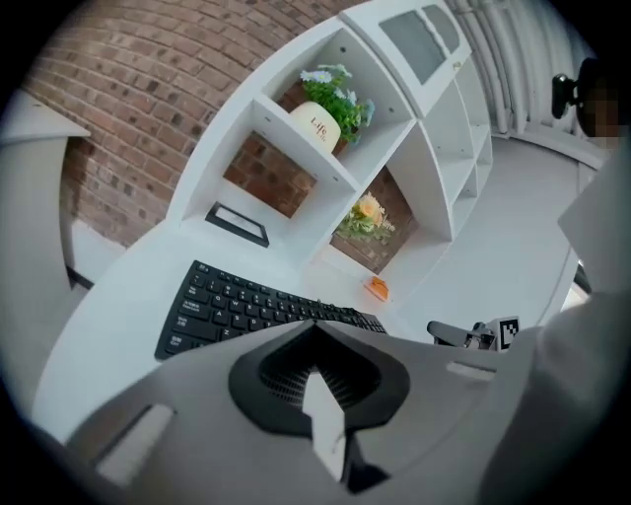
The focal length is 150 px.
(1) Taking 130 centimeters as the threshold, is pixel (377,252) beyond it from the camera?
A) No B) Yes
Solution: A
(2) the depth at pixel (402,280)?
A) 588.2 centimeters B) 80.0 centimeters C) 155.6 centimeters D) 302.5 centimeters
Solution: B
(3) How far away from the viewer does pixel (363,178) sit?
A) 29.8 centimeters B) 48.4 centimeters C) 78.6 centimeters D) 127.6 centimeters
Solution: A
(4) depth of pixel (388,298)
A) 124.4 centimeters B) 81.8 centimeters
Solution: B
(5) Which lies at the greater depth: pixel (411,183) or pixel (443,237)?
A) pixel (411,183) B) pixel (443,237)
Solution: B
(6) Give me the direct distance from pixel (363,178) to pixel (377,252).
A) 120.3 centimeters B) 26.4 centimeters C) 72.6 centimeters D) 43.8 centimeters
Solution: C
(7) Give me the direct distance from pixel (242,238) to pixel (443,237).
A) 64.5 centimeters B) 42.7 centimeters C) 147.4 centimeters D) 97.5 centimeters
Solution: D
